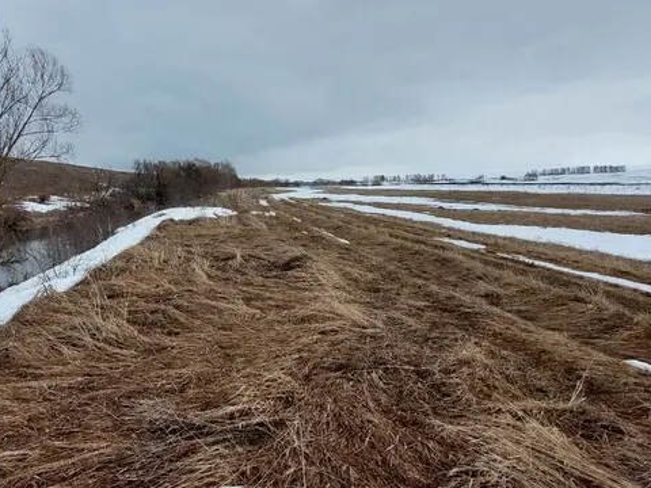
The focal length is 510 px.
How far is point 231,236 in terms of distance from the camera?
14.9m

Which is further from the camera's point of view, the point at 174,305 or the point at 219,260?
the point at 219,260

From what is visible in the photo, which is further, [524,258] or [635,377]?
[524,258]

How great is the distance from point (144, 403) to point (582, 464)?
305cm

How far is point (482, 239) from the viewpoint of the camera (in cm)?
1653

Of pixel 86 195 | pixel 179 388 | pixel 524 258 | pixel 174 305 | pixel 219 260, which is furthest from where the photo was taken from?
pixel 86 195

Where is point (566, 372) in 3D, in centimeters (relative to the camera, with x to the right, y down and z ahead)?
(216, 117, 509)

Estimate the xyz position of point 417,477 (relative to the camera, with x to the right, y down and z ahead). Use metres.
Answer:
(0.54, 1.43, 3.25)

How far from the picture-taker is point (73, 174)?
45416 mm

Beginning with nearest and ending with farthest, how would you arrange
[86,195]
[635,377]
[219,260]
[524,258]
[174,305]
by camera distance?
[635,377] < [174,305] < [219,260] < [524,258] < [86,195]

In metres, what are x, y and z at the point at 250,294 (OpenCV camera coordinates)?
(-1.16, 0.77, 7.67)

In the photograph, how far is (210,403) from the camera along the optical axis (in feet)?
13.0

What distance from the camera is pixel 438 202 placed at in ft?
140

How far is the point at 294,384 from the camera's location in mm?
4244

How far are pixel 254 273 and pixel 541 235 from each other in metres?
12.9

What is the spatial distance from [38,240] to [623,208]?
3530 cm

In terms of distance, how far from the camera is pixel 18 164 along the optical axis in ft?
54.3

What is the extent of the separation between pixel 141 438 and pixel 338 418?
56.3 inches

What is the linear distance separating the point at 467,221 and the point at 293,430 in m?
21.8

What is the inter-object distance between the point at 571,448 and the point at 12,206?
2008 cm

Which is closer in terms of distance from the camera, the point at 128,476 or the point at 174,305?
the point at 128,476

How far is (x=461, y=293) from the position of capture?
8430 mm

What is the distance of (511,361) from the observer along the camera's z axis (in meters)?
5.25
